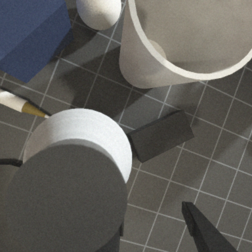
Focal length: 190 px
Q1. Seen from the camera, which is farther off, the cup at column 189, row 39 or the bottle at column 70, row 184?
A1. cup

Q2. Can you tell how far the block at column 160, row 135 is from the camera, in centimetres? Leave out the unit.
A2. 19.2

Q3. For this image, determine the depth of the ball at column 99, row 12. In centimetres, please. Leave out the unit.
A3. 16.0

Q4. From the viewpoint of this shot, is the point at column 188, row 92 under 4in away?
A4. no

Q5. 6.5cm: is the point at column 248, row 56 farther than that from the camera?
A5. yes

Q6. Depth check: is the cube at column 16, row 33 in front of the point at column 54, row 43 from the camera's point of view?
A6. yes

